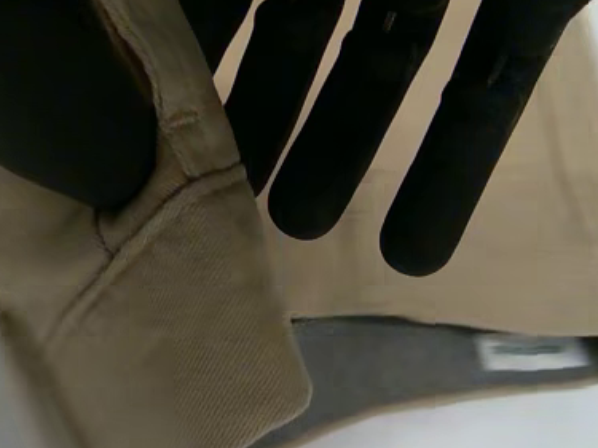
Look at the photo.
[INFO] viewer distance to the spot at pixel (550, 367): 31.1 cm
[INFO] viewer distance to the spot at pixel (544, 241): 33.6 cm
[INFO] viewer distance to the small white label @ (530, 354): 30.6 cm
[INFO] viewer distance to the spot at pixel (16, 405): 18.3 cm
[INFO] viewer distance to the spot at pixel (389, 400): 25.6 cm
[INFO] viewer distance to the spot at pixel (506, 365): 29.6 cm
